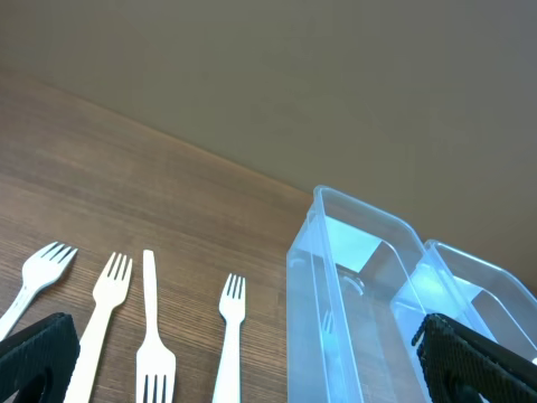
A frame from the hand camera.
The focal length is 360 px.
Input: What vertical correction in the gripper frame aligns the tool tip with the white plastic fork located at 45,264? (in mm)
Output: down by 97 mm
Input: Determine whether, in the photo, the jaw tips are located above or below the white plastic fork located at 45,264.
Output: below
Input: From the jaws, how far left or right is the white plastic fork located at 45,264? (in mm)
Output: left by 162 mm
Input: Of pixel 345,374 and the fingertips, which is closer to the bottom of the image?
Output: pixel 345,374
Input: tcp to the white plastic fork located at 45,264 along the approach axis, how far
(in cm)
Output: 16.3 cm
